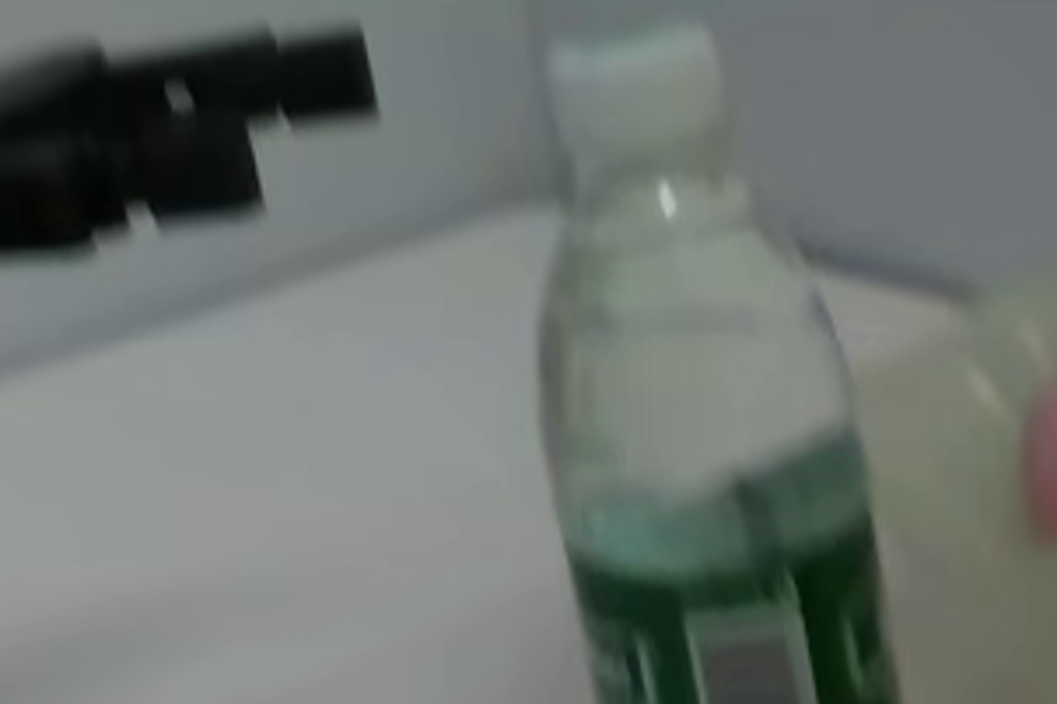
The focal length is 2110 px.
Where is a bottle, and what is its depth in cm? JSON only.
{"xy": [708, 464], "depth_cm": 38.9}
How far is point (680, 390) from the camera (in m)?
0.390
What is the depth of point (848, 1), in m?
0.754
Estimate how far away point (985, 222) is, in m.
0.719
